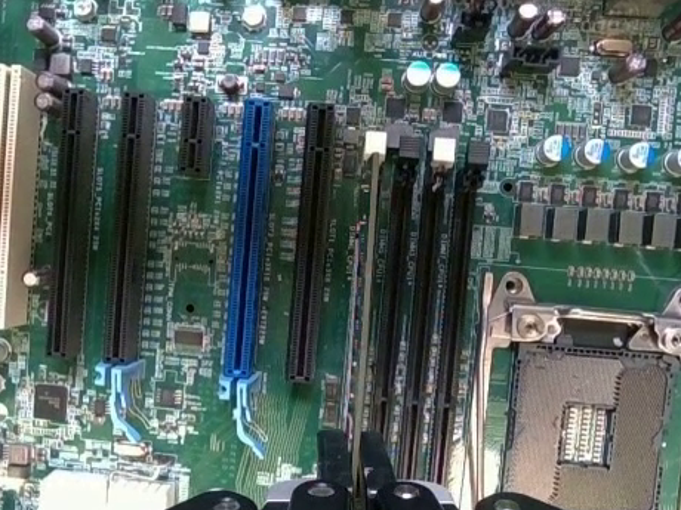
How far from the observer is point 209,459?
19.5 centimetres

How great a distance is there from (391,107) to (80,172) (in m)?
0.105

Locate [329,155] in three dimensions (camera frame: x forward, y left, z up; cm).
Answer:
(18.9, 0.4, 3.2)

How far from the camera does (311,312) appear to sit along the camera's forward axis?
0.612 ft

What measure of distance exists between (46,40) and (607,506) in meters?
0.242

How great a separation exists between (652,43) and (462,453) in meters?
0.147

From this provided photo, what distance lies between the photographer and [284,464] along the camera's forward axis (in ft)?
0.640

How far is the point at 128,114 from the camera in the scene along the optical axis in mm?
187

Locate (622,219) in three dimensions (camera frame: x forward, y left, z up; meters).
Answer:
(0.190, -0.089, 0.011)

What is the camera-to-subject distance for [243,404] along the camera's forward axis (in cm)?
18.1

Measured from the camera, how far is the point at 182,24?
19.6 centimetres

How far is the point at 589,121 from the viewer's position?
0.196m

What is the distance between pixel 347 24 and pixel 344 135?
37 mm

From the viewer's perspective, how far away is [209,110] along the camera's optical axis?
7.53 inches

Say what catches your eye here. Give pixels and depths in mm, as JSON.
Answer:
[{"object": "thin ram", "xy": [356, 348], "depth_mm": 194}]
